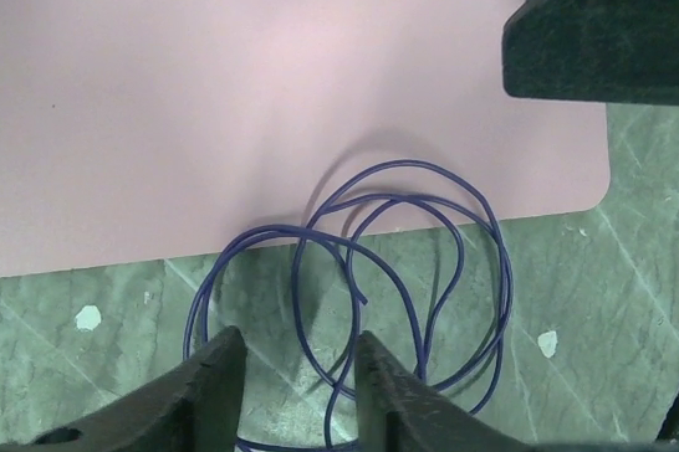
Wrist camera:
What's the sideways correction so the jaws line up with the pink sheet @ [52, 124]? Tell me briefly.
From here, 66 millimeters left.

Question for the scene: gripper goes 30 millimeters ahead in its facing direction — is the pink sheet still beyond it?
Yes.

